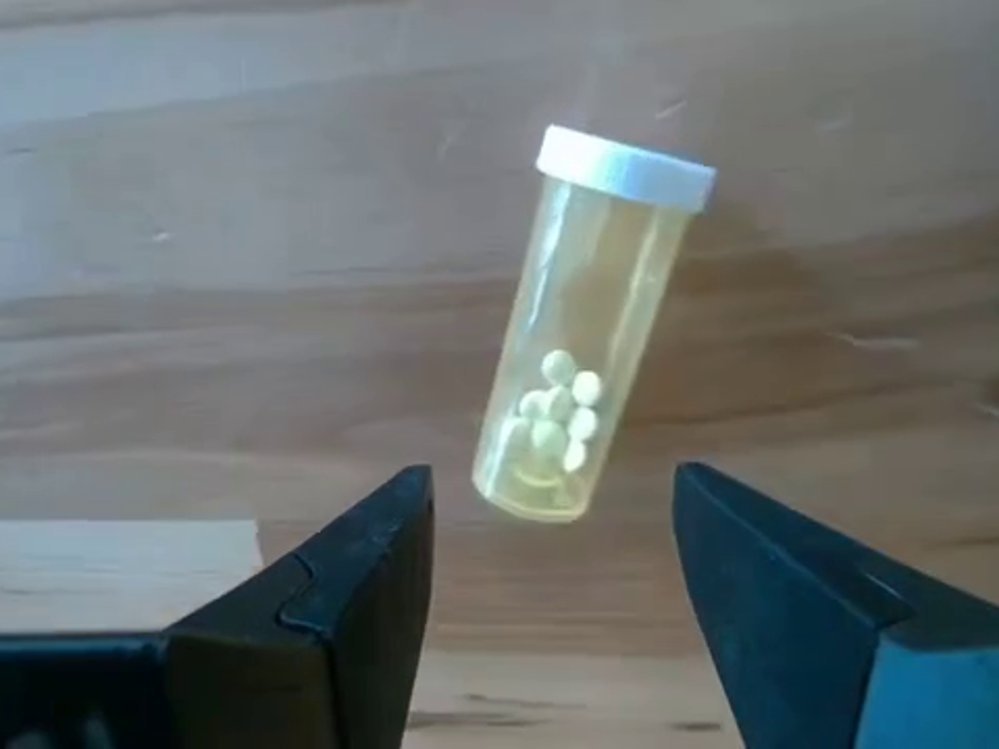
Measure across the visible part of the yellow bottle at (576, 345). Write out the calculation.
True span ≈ 6.8 cm
Edge pixels: (529, 519), (631, 146)
Apparent span = √((631 − 529)² + (519 − 146)²) = 387 px
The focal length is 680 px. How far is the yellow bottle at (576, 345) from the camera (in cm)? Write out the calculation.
Distance = focal length × true span / apparent span = 680 × 6.8 / 387 = 11.9 cm
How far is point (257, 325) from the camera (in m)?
0.142
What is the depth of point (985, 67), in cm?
10.8
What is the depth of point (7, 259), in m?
0.148
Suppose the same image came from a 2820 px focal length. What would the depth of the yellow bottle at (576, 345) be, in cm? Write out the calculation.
Distance = focal length × true span / apparent span = 2820 × 6.8 / 387 = 49.6 cm
